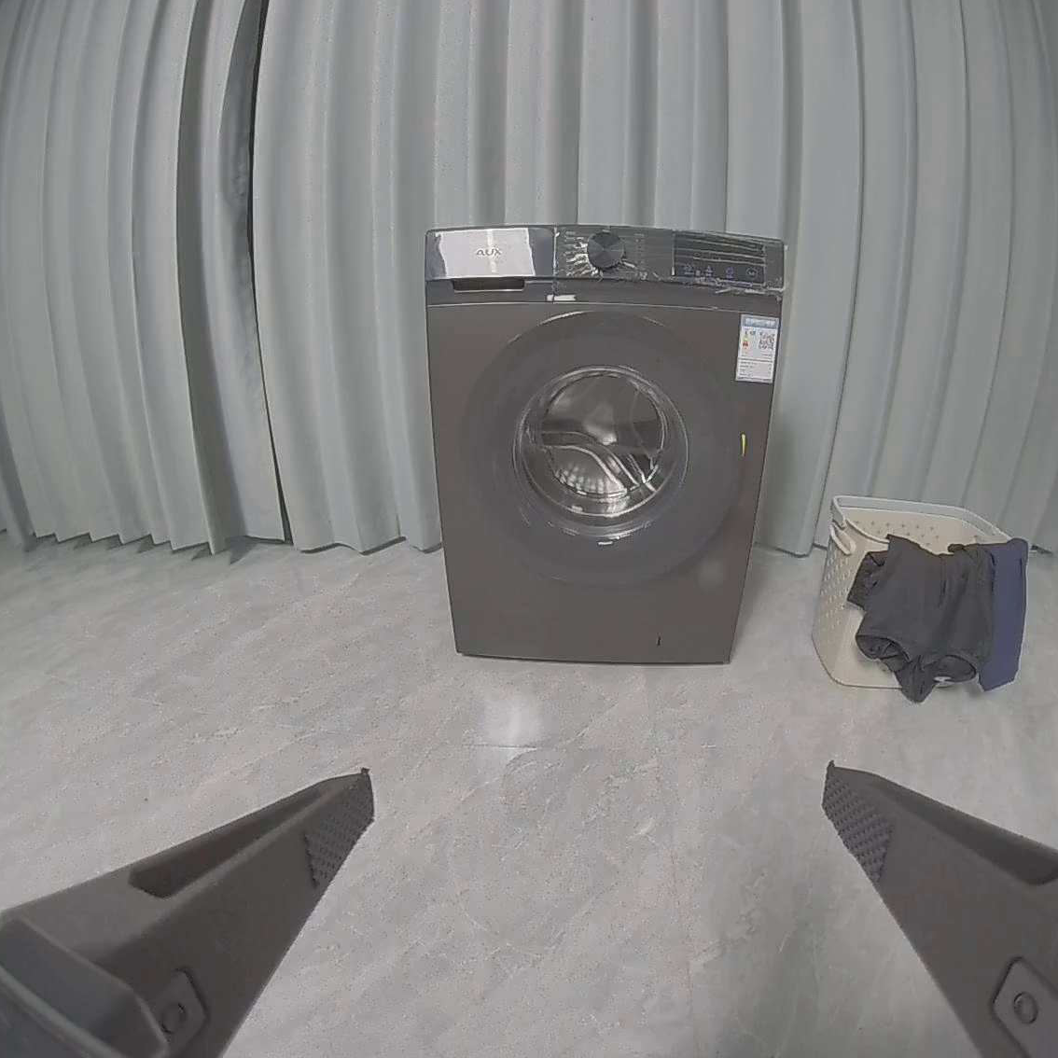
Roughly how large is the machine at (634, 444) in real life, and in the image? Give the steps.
Actual size ≈ 57.8 cm
Endpoints: (434, 438), (765, 449)
Size in the image = √((765 − 434)² + (449 − 438)²) = 331 px
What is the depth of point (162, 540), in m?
1.34
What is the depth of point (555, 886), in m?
0.57
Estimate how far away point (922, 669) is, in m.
0.83
